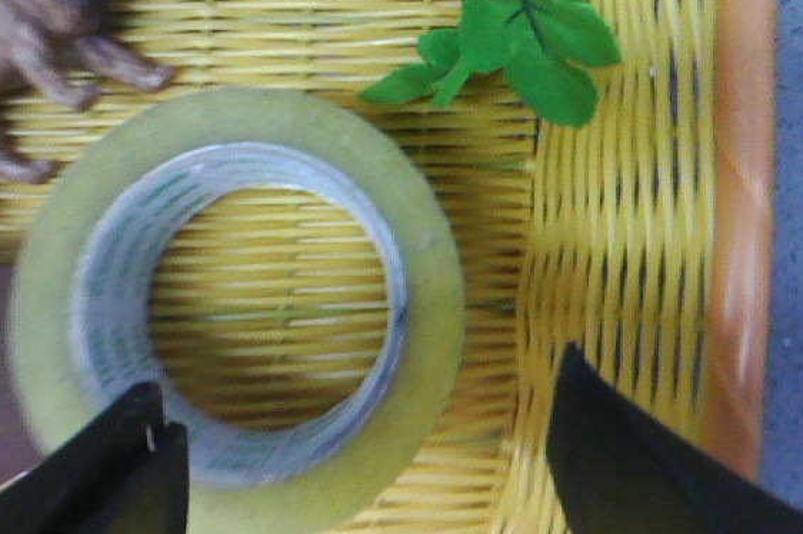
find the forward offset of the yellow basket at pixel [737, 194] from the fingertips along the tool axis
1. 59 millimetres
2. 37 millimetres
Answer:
1.
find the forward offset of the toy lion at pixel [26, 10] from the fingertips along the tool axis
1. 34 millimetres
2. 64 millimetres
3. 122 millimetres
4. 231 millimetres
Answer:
3.
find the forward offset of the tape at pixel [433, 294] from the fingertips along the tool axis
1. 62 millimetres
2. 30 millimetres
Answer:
1.
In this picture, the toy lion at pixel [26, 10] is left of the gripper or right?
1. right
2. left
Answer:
2.
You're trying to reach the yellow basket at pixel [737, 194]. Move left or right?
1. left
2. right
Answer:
2.
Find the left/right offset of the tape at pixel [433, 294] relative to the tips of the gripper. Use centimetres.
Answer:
1.8 centimetres right
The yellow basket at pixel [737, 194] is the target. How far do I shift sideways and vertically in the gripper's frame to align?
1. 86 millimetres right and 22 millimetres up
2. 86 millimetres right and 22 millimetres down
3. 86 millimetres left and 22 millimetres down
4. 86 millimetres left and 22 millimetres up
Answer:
1.
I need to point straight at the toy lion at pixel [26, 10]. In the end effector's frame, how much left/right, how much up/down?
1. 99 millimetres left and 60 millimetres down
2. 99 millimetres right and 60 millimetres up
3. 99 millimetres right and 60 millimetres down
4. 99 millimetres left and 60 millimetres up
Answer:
4.
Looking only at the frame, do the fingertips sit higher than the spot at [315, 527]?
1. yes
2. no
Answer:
1.
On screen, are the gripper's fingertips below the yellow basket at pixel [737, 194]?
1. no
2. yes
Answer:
2.
